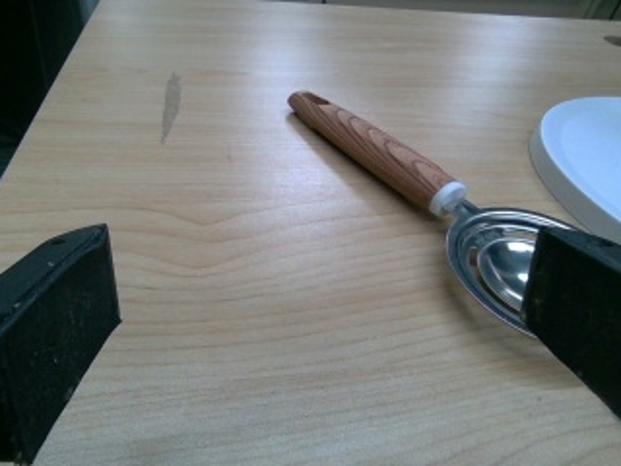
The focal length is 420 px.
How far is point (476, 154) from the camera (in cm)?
24.3
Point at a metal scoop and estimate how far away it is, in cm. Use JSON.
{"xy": [491, 235], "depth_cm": 17.3}
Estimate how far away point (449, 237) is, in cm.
16.8
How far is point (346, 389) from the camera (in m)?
0.130
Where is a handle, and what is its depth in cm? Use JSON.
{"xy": [394, 162], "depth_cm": 19.8}
